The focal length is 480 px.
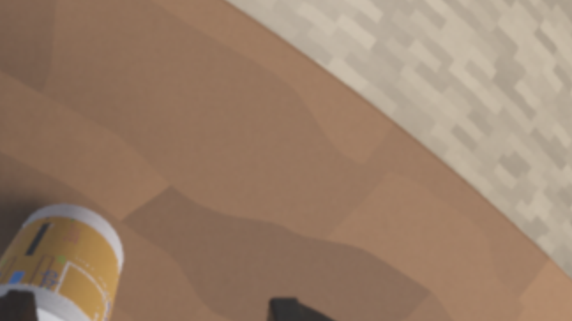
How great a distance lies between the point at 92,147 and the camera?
0.736 ft

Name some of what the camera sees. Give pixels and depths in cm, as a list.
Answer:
- bottle (67,300): 16.6 cm

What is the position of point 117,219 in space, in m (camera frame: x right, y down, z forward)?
(-0.087, 0.031, 0.239)

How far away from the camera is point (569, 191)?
4.349ft

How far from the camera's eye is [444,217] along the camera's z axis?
278 mm

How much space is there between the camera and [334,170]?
0.253 m

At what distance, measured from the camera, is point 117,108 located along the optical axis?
0.724 ft

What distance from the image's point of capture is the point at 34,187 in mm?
225

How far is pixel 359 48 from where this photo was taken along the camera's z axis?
1.058 meters

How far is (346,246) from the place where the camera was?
0.271m

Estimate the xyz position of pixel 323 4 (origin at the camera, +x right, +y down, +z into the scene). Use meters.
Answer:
(0.090, -0.335, 1.011)
